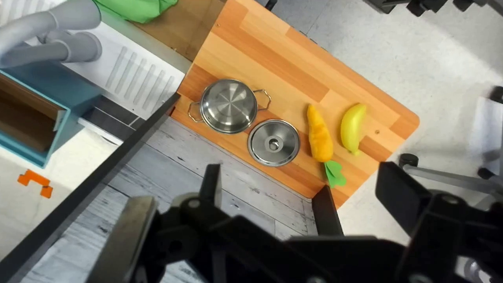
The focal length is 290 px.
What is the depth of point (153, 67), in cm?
50.0
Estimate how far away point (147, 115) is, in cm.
53.4
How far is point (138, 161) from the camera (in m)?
0.384
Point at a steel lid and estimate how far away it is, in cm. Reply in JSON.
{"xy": [273, 142], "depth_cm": 54.1}
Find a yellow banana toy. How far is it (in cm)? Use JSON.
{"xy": [353, 127], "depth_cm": 49.8}
